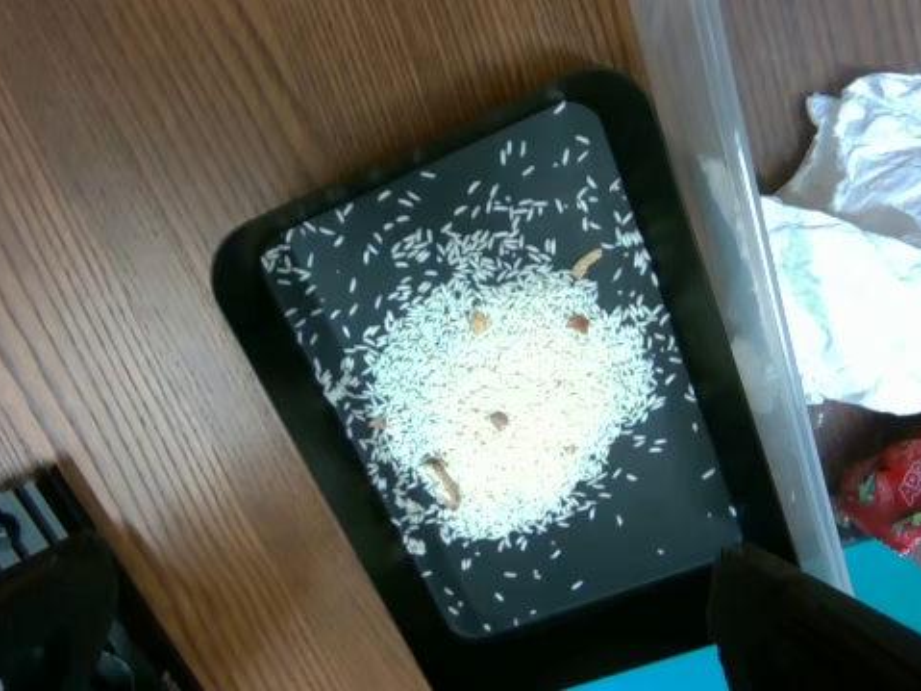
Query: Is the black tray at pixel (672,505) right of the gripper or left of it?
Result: Right, that's it.
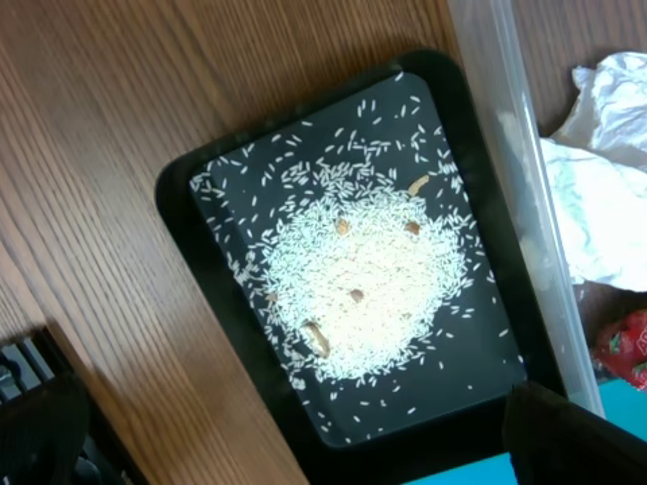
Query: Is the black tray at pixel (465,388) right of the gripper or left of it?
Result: Right, that's it.
